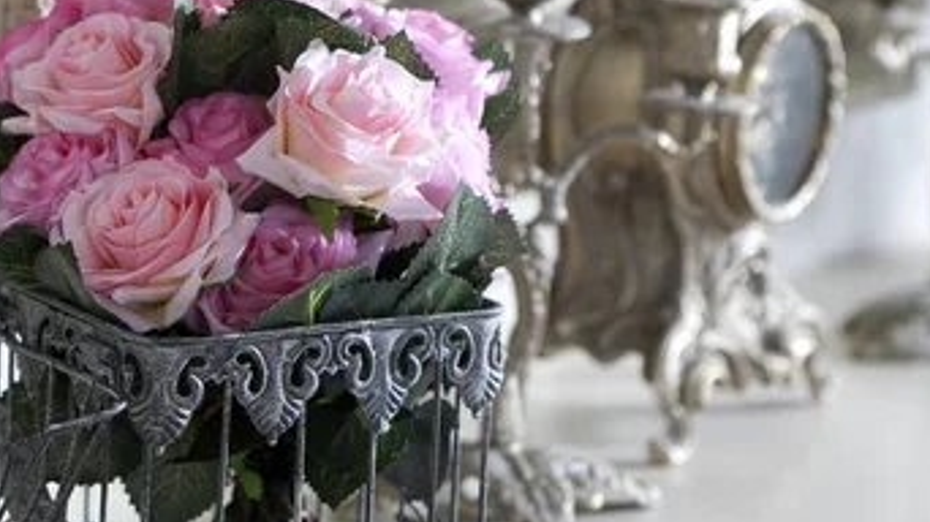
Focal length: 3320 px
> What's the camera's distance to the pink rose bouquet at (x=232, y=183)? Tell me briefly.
I'd say 1.21 m.
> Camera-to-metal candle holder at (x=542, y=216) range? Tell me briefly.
That's 1.49 m.
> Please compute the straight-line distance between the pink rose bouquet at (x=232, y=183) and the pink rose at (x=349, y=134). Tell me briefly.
Straight line: 0.05 m.
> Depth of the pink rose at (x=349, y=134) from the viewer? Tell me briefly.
Looks like 1.18 m.
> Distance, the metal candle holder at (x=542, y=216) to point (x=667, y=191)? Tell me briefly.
Approximately 0.20 m.
